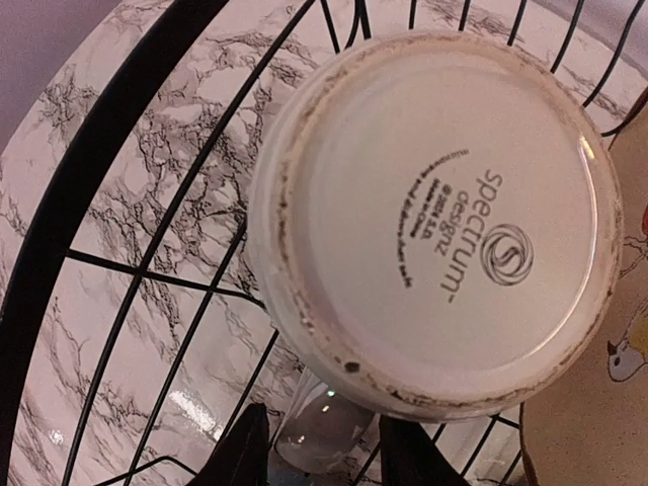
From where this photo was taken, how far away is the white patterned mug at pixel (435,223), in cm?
I'd say 6.4 centimeters.

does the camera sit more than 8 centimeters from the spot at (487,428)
Yes.

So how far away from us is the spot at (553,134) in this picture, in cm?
Depth: 6.4 centimeters.

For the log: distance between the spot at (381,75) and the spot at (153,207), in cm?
It's about 22.4 centimeters.

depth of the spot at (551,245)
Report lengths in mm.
It's about 63 millimeters away.

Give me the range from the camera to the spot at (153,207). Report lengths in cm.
Approximately 24.2 centimeters.

